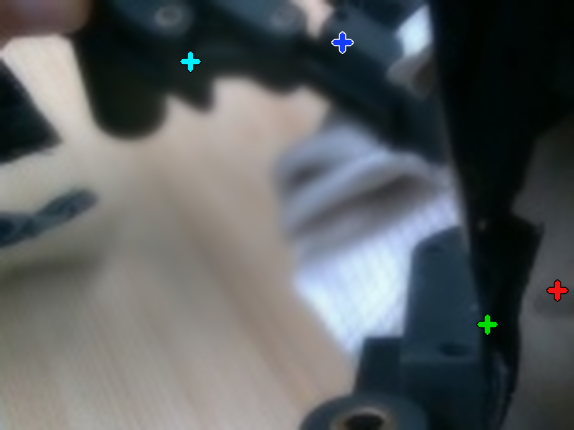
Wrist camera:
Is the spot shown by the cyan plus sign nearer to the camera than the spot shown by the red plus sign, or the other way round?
the spot shown by the red plus sign
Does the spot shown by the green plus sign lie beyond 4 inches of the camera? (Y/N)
N
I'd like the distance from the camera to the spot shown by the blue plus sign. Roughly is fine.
approximately 6 inches
